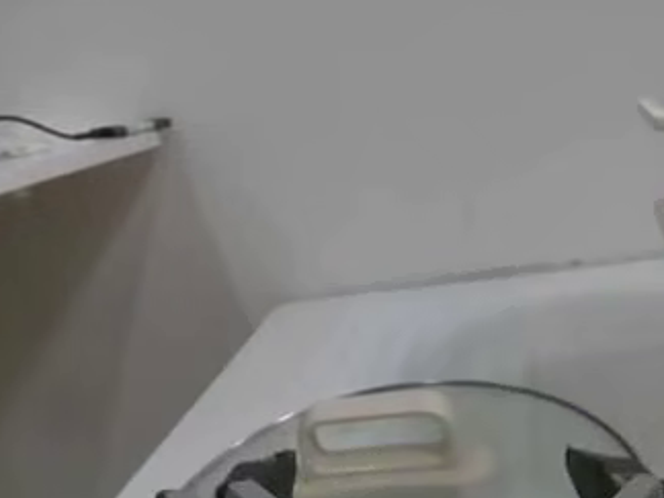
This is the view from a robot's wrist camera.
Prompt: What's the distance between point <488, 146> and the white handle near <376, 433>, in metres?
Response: 0.408m

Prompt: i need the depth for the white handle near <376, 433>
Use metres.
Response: 0.351m

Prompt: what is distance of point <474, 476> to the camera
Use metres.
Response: 0.335m

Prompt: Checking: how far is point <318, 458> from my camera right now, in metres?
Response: 0.359m

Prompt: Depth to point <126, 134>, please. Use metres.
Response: 0.712m

